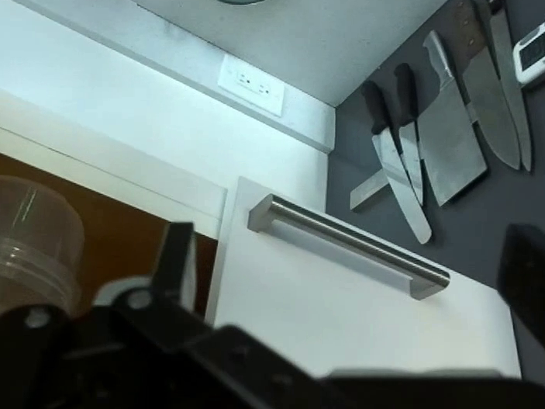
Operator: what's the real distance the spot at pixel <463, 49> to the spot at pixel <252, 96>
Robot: 35.4 cm
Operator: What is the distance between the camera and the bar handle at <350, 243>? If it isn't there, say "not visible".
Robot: 43.7 cm
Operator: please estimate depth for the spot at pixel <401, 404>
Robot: 9.1 cm
